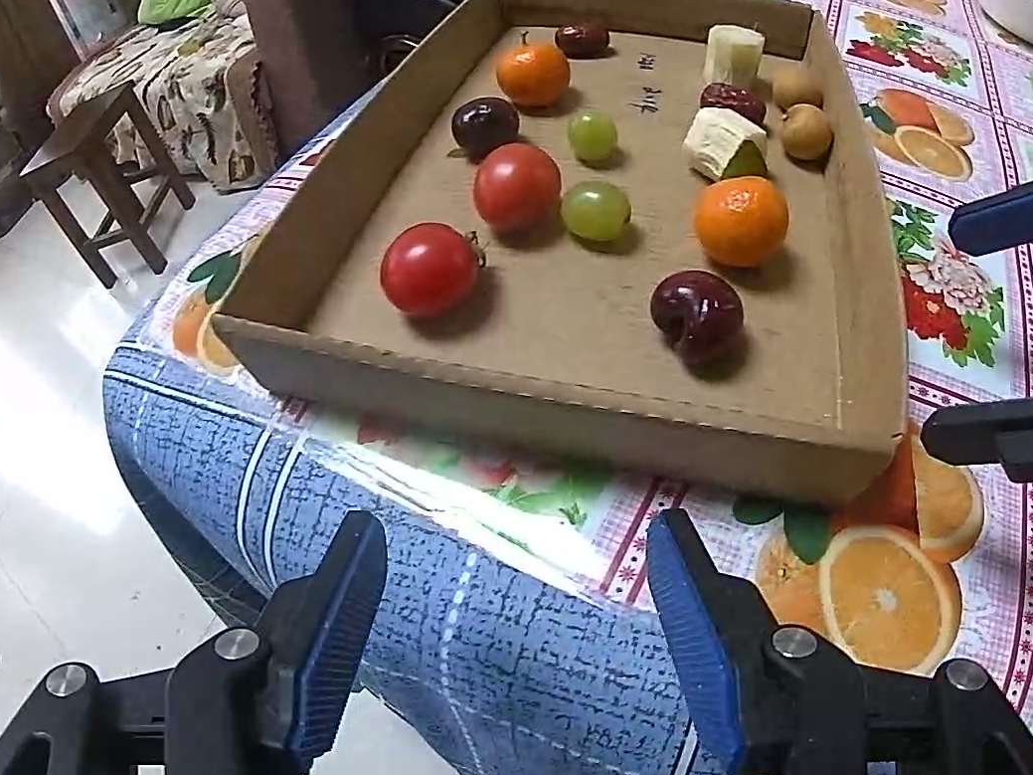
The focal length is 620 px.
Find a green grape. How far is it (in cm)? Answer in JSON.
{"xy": [597, 213], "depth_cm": 21.4}
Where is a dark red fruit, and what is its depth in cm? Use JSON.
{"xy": [696, 307], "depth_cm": 17.9}
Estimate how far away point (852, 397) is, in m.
0.17
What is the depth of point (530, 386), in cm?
14.9
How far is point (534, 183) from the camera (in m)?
0.22
